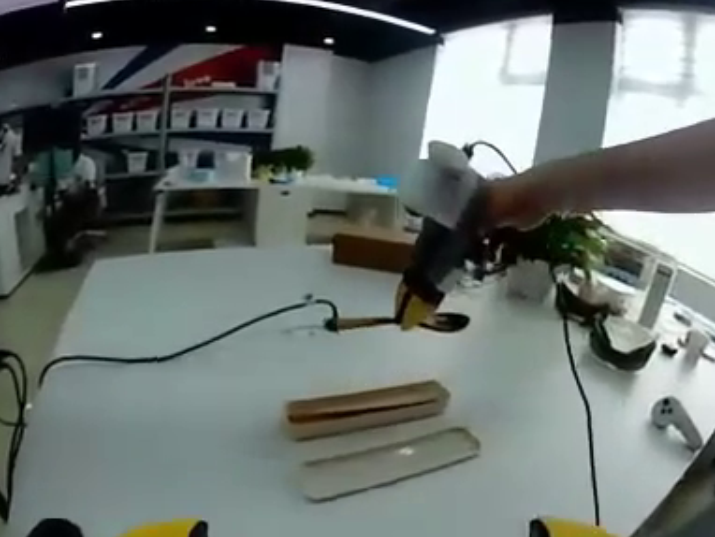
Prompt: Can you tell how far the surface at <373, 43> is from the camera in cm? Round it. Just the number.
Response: 544

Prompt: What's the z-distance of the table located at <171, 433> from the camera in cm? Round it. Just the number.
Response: 42

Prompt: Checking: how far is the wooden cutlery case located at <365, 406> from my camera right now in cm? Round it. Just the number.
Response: 49

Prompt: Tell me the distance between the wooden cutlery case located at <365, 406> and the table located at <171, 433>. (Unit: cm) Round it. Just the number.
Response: 26

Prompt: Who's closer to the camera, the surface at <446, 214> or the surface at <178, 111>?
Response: surface at <446, 214>

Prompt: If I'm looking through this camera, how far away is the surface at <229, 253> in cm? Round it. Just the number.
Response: 114

